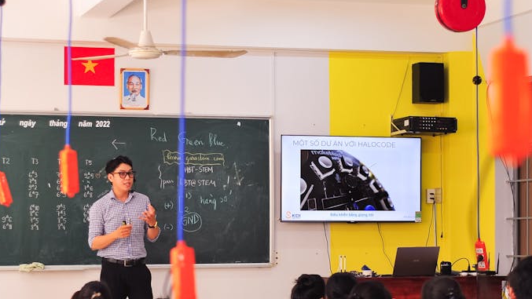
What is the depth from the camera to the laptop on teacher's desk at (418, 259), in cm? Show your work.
Edge pixels: (394, 261), (438, 261)
Physical size across the line of sight ≈ 35.3 cm
Size in the image = 438 − 394 = 44 px
Focal length ≈ 950 px
Distance from the camera = focal length × physical size ÷ size in the image = 950 × 35.3 ÷ 44 = 762.2 cm
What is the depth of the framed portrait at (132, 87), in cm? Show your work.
Edge pixels: (134, 68), (134, 110)
Physical size across the line of sight ≈ 35.8 cm
Size in the image = 110 − 68 = 42 px
Distance from the camera = focal length × physical size ÷ size in the image = 950 × 35.8 ÷ 42 = 809.8 cm
